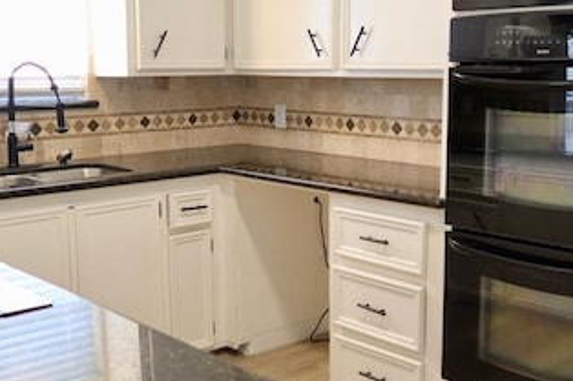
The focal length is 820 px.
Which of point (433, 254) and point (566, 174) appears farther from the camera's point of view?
point (433, 254)

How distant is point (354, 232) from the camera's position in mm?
3025

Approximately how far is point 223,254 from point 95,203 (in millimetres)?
699

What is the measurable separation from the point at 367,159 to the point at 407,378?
3.64 ft

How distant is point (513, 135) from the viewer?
2491 mm

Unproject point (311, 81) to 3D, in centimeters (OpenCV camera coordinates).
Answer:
(12, -53, 395)

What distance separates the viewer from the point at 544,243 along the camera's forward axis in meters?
2.43

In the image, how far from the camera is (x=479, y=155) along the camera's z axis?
259 cm

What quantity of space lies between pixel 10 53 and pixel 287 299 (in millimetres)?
1678

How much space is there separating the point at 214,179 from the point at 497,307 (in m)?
1.44

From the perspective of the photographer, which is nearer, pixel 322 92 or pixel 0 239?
pixel 0 239

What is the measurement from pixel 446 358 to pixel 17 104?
6.88ft

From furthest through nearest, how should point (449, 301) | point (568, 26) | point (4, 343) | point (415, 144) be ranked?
point (415, 144)
point (449, 301)
point (568, 26)
point (4, 343)

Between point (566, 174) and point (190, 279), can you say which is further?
point (190, 279)

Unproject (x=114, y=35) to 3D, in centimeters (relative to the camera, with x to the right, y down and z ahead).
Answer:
(-77, -69, 363)

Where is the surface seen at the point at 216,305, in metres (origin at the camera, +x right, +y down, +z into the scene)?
(-0.32, 0.52, 3.68)

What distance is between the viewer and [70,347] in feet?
4.25

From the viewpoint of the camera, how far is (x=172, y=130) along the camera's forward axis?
4.10m

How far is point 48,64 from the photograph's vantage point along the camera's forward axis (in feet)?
12.0

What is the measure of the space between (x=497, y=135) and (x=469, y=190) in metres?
0.20

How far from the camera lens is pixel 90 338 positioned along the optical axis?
1.34m

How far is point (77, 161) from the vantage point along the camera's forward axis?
370 cm

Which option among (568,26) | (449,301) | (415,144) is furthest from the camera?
(415,144)
